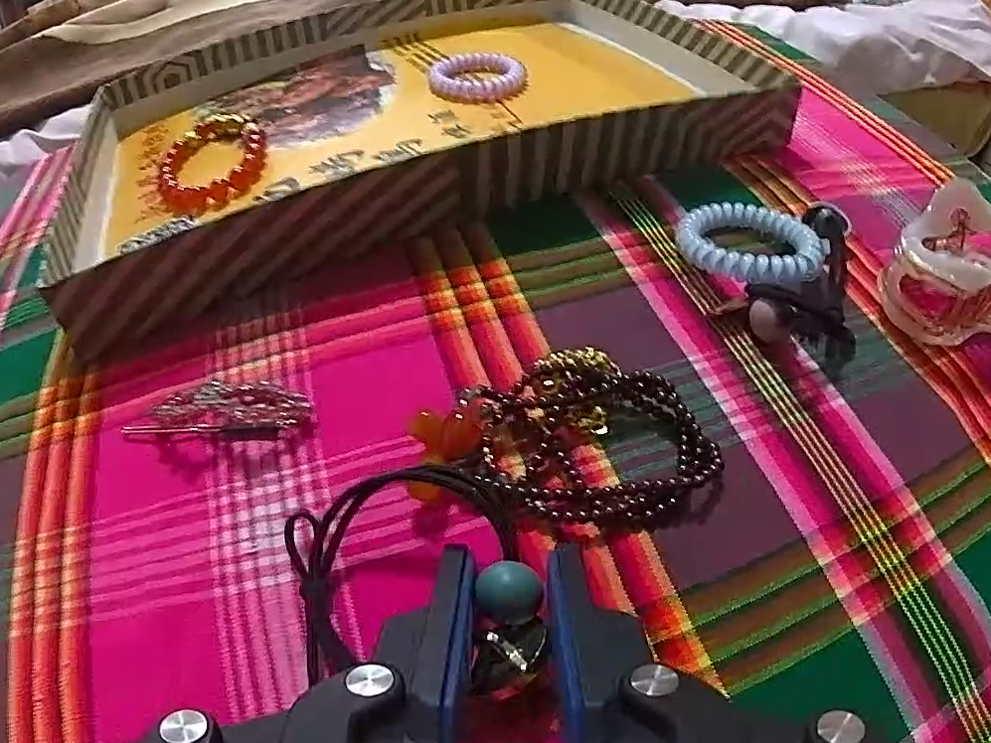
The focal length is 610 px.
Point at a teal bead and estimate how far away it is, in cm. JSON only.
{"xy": [508, 588], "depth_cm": 10.4}
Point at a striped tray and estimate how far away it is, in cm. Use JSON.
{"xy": [126, 302], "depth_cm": 16.8}
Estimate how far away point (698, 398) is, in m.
0.165
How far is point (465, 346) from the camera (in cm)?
17.8
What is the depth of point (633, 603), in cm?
12.8
